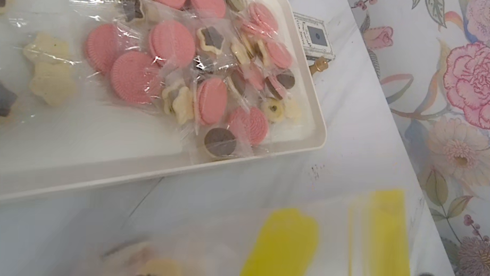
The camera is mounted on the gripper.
To pick up the cookie near (x=167, y=59), how wide is it across?
a. 4 cm b. 2 cm c. 1 cm

a. 4 cm

What's the camera depth reading for the cookie near (x=167, y=59)?
a. 32 cm b. 50 cm c. 128 cm d. 80 cm

a. 32 cm

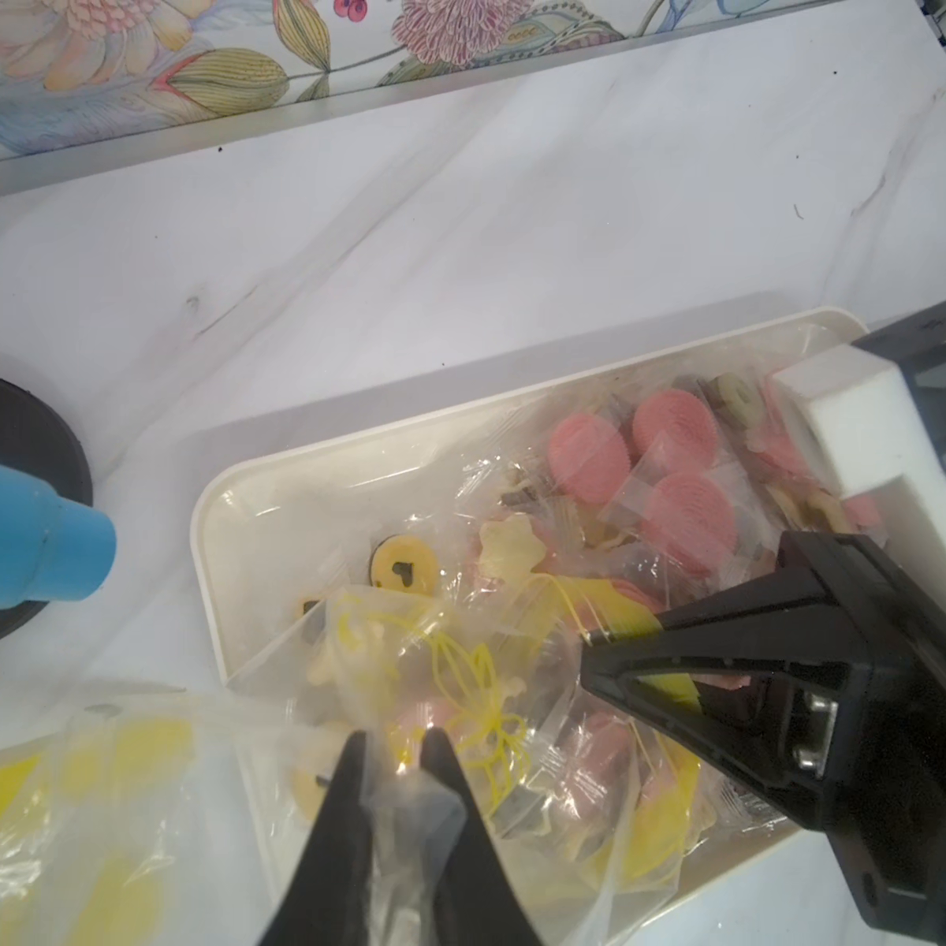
What's the camera depth reading for the cream tray near (x=216, y=524)?
a. 23 cm b. 9 cm c. 14 cm

a. 23 cm

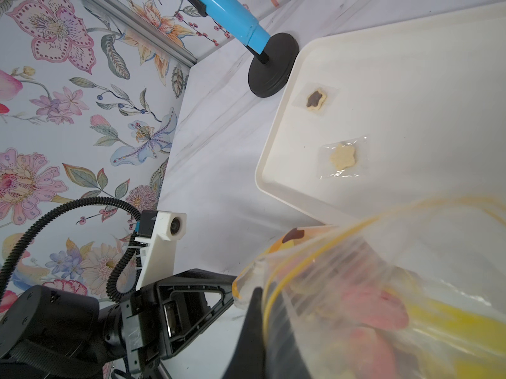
What's the camera depth reading for the tray near (x=426, y=98)?
a. 21 cm b. 40 cm

a. 21 cm

